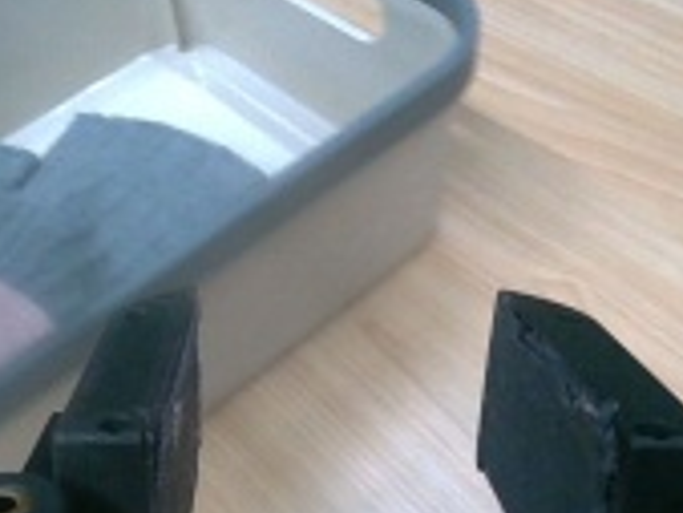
What's the range from the camera to the bin seen at (x=414, y=6)?

0.299 metres

How much more depth does pixel (x=62, y=14) have than pixel (x=624, y=385)?

0.292 metres

For this image, determine the depth of pixel (x=191, y=82).

0.396 metres

Give me the range from the camera to pixel (x=664, y=131).

0.367 metres

